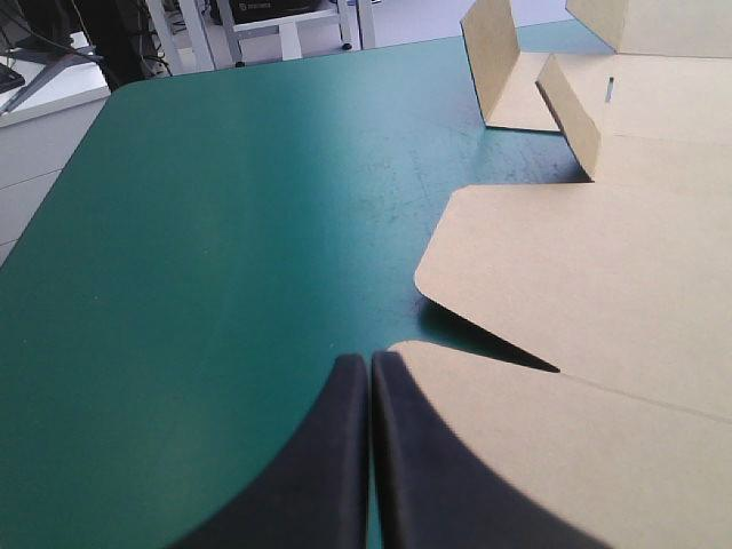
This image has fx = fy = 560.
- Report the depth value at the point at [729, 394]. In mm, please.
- 297 mm or so.
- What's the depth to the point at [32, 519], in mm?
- Maybe 276 mm.
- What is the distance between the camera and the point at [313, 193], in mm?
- Looks like 469 mm.
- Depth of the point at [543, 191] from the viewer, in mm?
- That's 437 mm.
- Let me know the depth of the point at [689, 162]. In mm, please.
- Maybe 454 mm.
